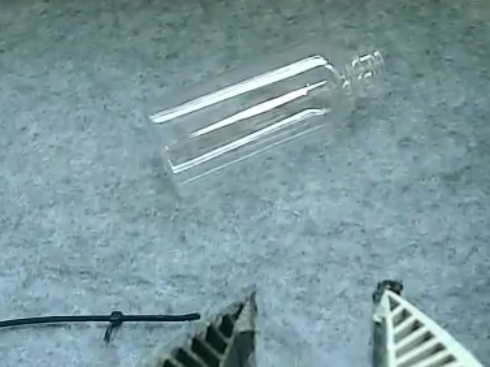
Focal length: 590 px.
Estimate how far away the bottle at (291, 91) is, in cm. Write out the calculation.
True span ≈ 12.4 cm
Edges: (161, 150), (380, 52)
Span in pixels = √((380 - 161)² + (150 - 52)²) = 240 px
Distance = focal length · true span / span in pixels = 590 · 12.4 / 240 = 30.5 cm
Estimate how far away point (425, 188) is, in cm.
25.7
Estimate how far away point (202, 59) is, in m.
0.317
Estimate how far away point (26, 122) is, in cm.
30.3
